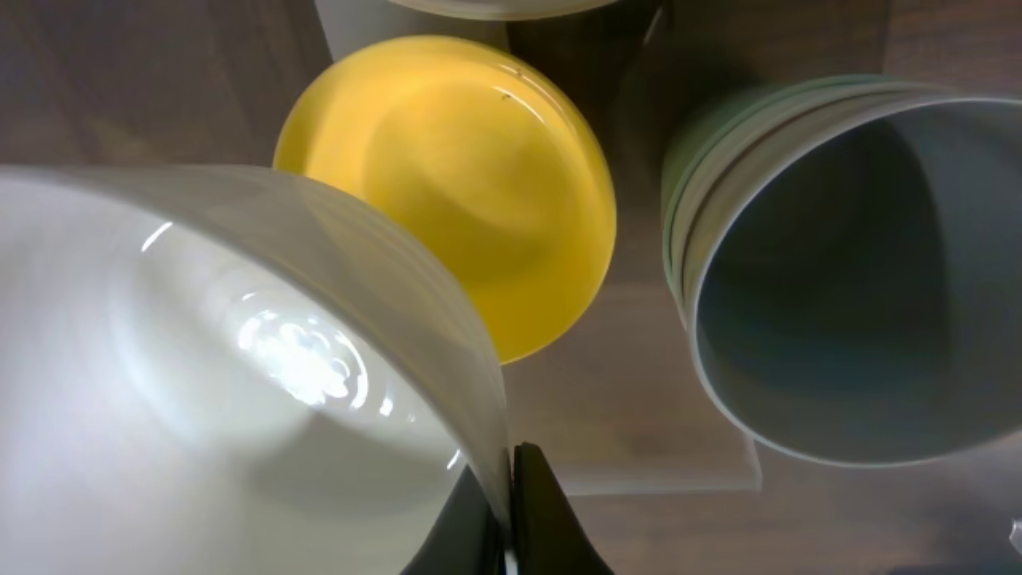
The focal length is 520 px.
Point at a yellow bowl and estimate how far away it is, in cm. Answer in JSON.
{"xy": [465, 178], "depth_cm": 21.9}
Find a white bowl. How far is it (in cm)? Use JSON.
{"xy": [209, 368], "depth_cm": 13.1}
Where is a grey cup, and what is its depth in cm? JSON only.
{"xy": [863, 288], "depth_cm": 16.0}
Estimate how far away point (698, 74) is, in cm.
19.9
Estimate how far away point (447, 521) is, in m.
0.066
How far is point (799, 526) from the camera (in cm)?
29.9
